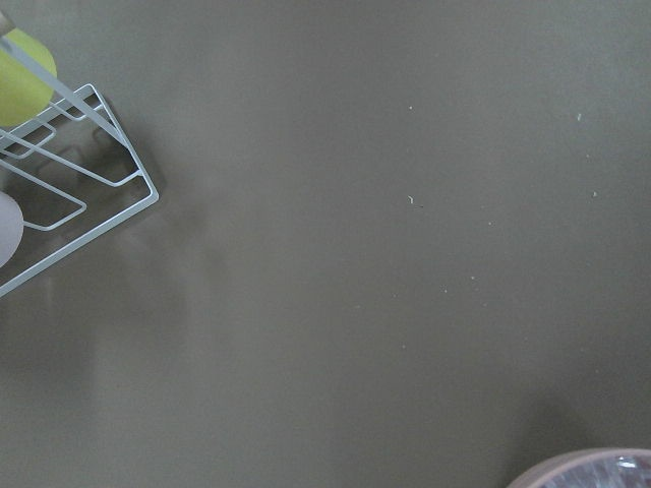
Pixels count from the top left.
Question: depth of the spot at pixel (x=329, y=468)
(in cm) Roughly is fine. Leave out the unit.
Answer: 37

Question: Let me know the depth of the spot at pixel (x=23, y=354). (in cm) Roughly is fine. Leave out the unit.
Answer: 41

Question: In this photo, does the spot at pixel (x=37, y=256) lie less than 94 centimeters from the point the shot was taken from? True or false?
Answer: True.

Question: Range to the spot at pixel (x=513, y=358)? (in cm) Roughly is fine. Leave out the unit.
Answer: 38

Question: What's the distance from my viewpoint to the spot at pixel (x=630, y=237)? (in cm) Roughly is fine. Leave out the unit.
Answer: 39

